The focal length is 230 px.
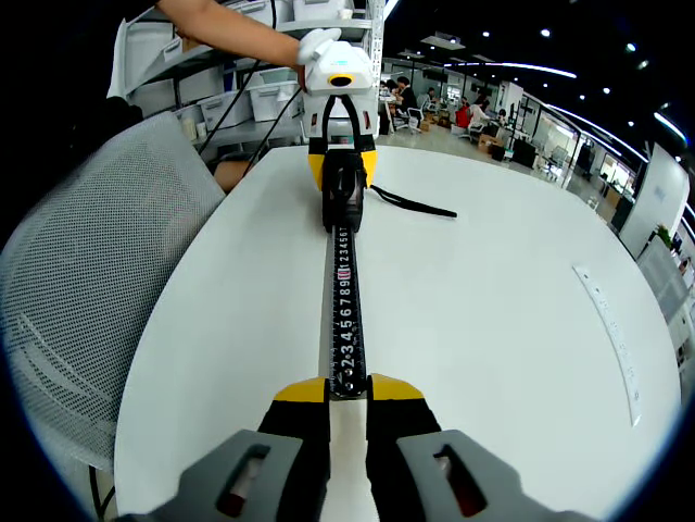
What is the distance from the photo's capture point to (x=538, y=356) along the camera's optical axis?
0.154 meters

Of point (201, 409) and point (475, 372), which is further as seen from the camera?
point (475, 372)

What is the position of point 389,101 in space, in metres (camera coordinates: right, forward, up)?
(0.657, 3.200, 2.918)

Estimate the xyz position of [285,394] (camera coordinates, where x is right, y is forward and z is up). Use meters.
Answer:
(-0.027, 0.080, -0.051)

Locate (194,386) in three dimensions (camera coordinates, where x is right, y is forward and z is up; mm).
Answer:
(-122, 130, -91)

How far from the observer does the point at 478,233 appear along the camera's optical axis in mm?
283

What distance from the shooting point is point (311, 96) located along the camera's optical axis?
216 millimetres

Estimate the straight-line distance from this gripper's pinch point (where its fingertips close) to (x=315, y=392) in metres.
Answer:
0.047

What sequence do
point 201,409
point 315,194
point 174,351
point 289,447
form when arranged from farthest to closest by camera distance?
1. point 315,194
2. point 174,351
3. point 201,409
4. point 289,447

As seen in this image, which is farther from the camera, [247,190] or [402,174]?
[402,174]

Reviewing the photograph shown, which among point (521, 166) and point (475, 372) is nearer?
point (475, 372)

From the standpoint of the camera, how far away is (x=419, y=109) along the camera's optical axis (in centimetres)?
331.3

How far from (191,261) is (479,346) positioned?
31.3cm

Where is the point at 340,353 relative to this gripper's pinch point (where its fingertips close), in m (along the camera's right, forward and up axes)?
(-0.011, 0.017, 0.007)

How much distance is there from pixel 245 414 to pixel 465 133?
17.655 feet

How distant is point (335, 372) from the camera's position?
0.429ft

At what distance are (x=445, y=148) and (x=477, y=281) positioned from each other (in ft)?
12.661

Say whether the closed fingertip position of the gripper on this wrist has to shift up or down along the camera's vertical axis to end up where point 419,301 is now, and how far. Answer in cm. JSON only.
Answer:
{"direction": "up", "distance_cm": 3.2}

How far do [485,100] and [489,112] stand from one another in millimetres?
619

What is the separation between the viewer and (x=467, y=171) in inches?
18.44

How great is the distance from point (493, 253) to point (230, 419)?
0.323 meters

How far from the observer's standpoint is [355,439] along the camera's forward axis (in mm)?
118

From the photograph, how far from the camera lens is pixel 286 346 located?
16.5 centimetres

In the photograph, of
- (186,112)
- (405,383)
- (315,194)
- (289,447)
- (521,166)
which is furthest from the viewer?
(521,166)

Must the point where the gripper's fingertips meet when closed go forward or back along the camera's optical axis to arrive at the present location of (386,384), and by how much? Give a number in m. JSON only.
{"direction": "back", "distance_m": 0.035}

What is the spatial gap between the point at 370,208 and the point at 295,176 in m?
0.169

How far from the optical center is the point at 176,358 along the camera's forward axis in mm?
143
